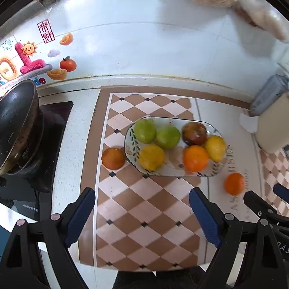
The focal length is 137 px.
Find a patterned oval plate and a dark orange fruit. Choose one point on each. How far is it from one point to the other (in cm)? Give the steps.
Patterned oval plate: at (131, 137), depth ≈ 34.6 cm
Dark orange fruit: at (113, 158), depth ≈ 29.5 cm
Offset in the image plane ≈ 6.2 cm
Depth offset = 34.6 - 29.5 = 5.1 cm
Straight-line distance = √(offset in the image plane² + depth offset²) = √(6.2² + 5.1²) = 8.0 cm
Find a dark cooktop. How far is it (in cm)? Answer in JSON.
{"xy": [52, 142], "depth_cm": 35.5}
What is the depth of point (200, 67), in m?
0.35
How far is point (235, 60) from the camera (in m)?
0.28
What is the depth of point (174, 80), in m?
0.40
